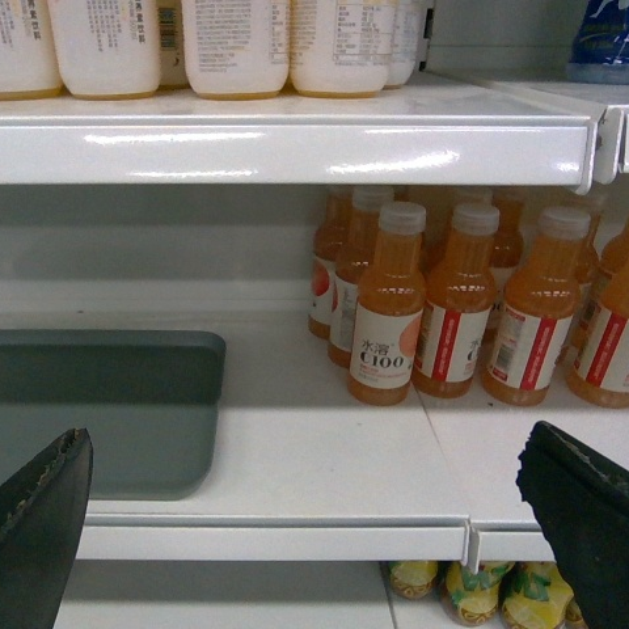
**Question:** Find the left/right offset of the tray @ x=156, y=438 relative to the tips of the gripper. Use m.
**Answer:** Left 0.101 m

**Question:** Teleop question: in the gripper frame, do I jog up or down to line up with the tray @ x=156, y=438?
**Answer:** Down

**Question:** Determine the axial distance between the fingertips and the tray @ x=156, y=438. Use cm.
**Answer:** 28.2 cm

